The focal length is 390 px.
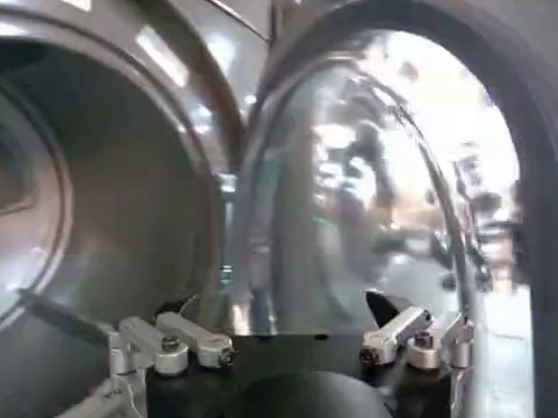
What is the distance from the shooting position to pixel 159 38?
0.44 metres

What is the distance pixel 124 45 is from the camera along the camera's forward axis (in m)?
0.41

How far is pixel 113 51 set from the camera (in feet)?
1.31

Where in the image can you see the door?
(364, 192)

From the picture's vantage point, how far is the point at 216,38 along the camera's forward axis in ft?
1.63

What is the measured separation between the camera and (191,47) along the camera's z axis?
46.6cm

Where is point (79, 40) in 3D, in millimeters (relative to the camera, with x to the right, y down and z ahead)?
(-196, -166, 372)

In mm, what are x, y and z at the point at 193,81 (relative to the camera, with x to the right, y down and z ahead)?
(-109, -161, 485)

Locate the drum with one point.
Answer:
[4, 192]

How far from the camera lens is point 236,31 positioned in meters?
0.53

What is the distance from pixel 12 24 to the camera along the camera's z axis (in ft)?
1.05

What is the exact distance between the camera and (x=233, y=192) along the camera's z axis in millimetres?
560
